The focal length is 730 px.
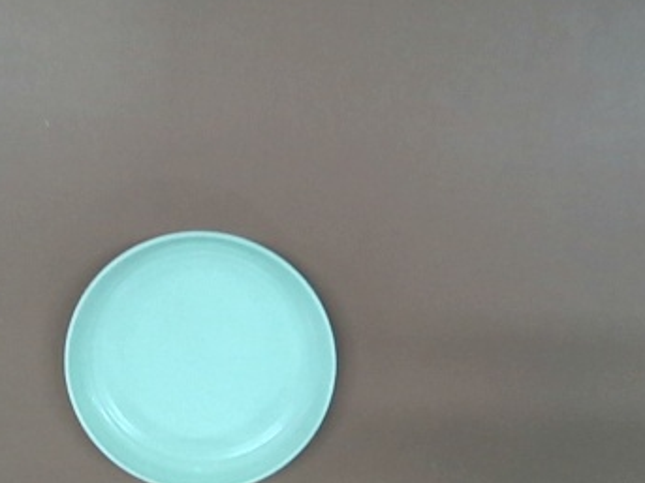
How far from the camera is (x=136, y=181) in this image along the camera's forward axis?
52.7 centimetres

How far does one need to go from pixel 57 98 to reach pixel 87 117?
0.025m

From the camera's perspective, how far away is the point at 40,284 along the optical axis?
0.528 metres

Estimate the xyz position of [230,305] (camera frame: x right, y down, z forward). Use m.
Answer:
(-0.069, 0.048, 0.537)

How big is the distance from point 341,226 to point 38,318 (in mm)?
239

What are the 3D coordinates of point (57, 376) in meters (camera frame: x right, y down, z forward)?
(-0.204, 0.104, 0.537)

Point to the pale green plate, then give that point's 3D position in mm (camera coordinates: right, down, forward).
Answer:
[202,361], at (-91, 91, 541)

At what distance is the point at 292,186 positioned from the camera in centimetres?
53.8

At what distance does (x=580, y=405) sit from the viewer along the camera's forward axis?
0.577m

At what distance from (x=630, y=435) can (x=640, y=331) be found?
8.2 centimetres

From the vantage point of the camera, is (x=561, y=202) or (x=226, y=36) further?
(x=561, y=202)

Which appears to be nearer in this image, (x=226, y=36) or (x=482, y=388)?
(x=226, y=36)

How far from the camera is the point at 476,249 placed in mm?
556

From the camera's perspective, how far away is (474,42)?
53.8cm

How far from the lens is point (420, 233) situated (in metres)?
0.551

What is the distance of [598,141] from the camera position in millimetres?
555

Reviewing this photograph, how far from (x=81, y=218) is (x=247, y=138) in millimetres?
136
